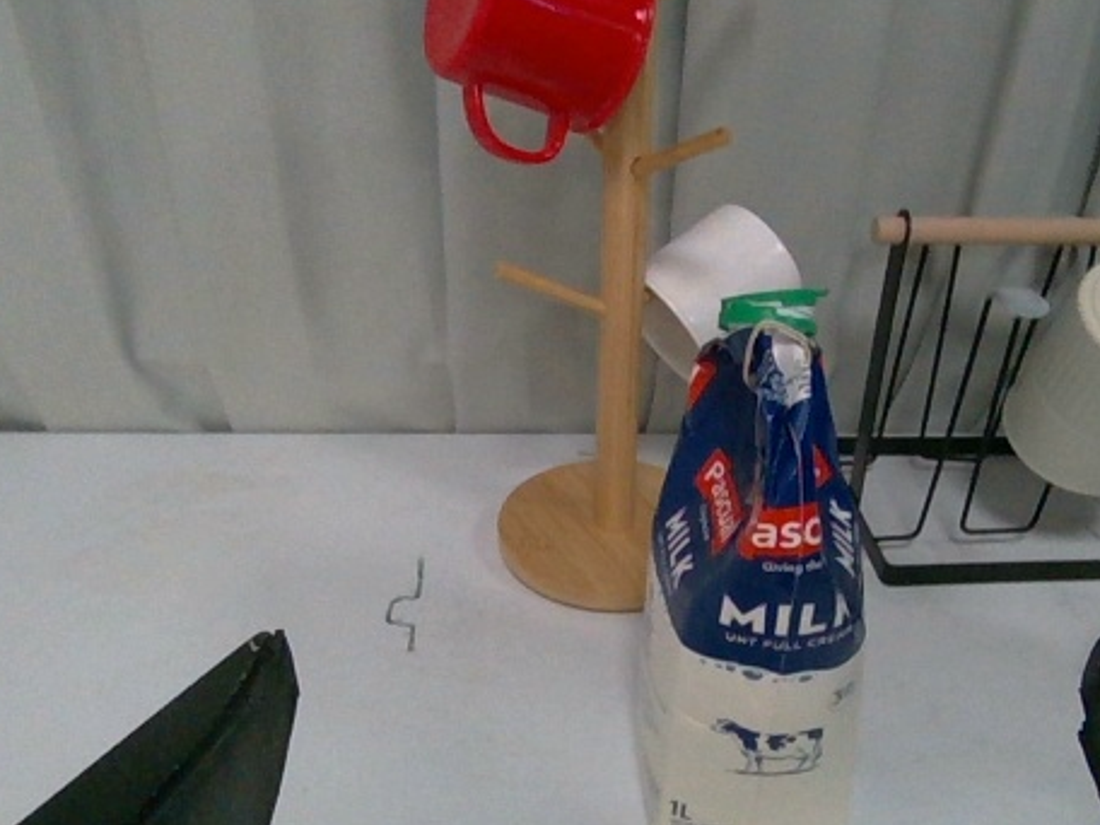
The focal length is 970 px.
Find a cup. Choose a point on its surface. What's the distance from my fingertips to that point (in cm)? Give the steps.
Where the fingertips would meet: at (669, 642), depth ~ 10.2 cm
Cup: at (539, 20), depth ~ 35.7 cm
Ahead = object depth - fingertip depth = 35.7 - 10.2 = 25.5 cm
Right of the fingertips ~ -2.6 cm
Down from the fingertips ~ -17.7 cm
Total distance = sqrt(ahead**2 + right**2 + down**2) = sqrt(25.5**2 + (-2.6)**2 + (-17.7)**2) = 31.1 cm
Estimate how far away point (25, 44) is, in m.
0.465
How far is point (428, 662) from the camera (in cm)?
46.0
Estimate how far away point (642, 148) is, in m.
0.420
